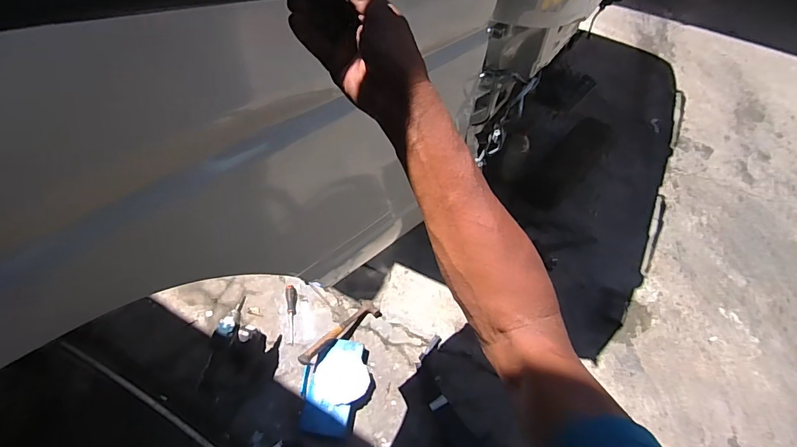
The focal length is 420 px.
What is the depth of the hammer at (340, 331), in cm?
148.8
